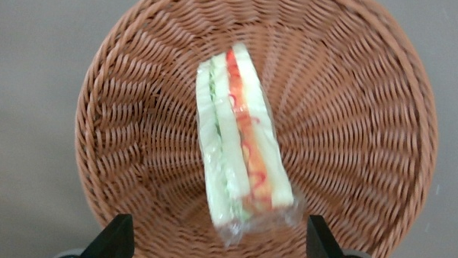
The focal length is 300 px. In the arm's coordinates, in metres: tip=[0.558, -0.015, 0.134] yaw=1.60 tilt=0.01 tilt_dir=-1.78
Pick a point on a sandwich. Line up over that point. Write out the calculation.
Sandwich: pixel (238, 144)
Spot straight below the gripper: (222, 218)
Offset right in the image ≈ 0.008 m
Offset up in the image ≈ 0.036 m
Image right, in the arm's axes = (cos(yaw), sin(yaw)) = (cos(1.60), sin(1.60)) = (-0.029, 1.000)
Image up, in the arm's axes = (-sin(yaw), cos(yaw)) = (-1.000, -0.029)
Move = offset right × image right + offset up × image up = 0.008 × (-0.029, 1.000) + 0.036 × (-1.000, -0.029) = (-0.036, 0.007) m
New position = tip + move = (0.558, -0.015) + (-0.036, 0.007) = (0.522, -0.008) m
Distance to move = √((-0.036)² + 0.007²) = 0.037 m
Already lined up (within 0.02 m)? 0.037 ≥ 0.02, so no
